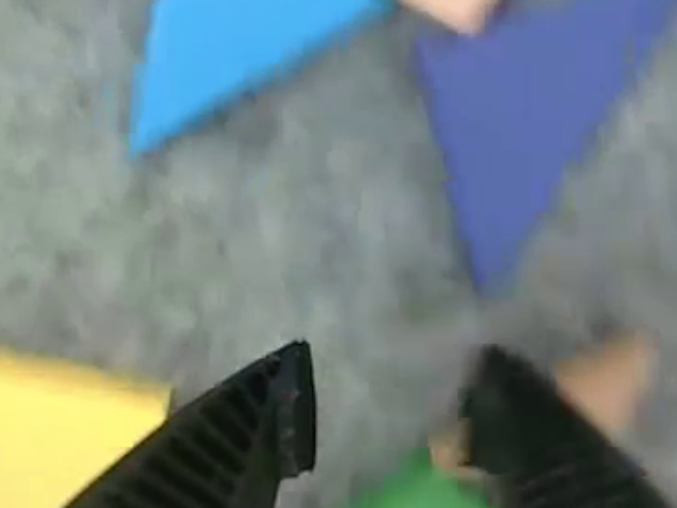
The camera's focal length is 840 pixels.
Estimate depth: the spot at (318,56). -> approx. 5.5 inches
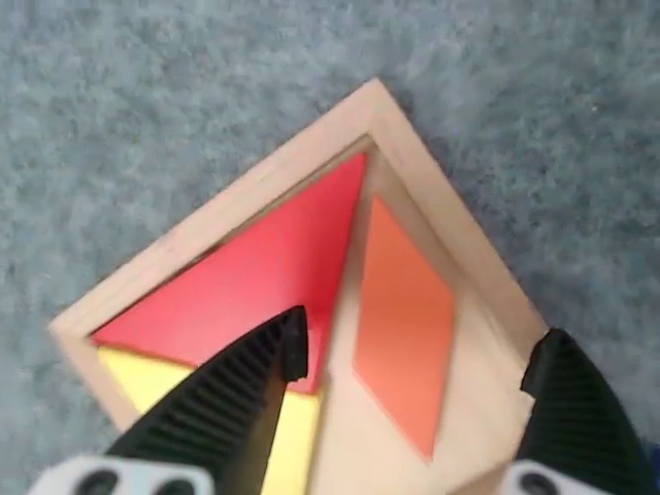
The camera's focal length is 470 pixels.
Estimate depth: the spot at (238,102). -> approx. 5.2 inches
